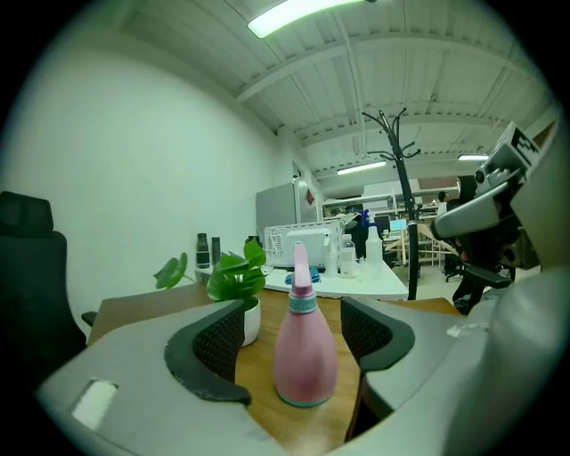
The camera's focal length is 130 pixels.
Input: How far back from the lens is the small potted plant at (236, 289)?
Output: The depth of the small potted plant at (236, 289) is 0.232 m.
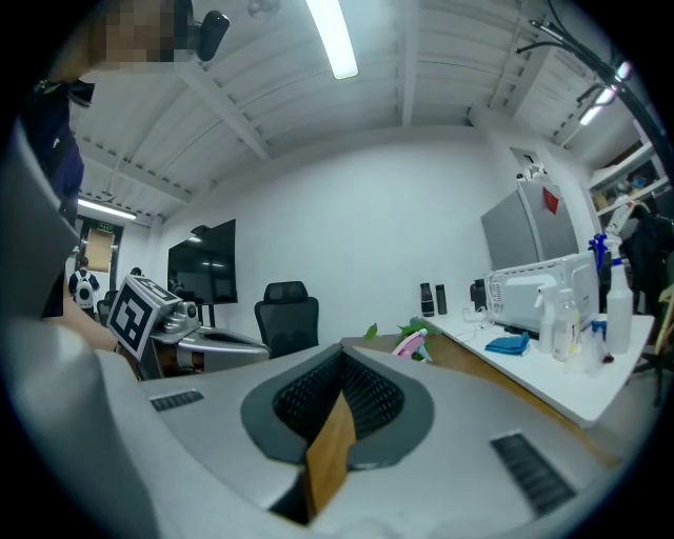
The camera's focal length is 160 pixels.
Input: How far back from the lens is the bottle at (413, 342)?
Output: The depth of the bottle at (413, 342) is 0.266 m.
